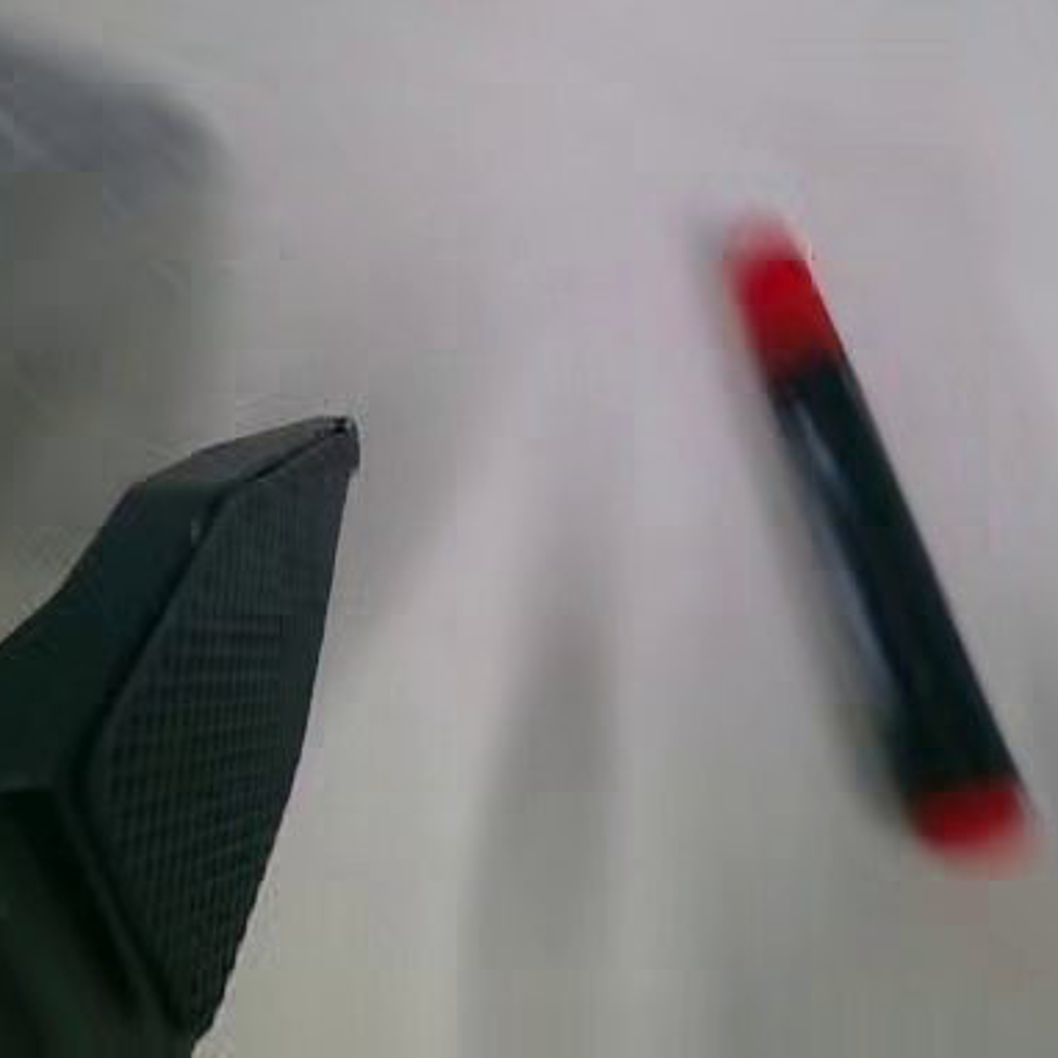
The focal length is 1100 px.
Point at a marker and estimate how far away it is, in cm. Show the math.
Location: (873, 547)
Edge pixels: (815, 563), (915, 522)
Size in pixels = sqrt((915 - 815)^2 + (563 - 522)^2) = 108 px
True size ≈ 2.0 cm
Depth = focal length * true size / size in pixels = 1100 * 2.0 / 108 = 20.4 cm
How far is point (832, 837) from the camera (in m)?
0.174
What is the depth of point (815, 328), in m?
0.232
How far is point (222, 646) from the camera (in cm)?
7.1
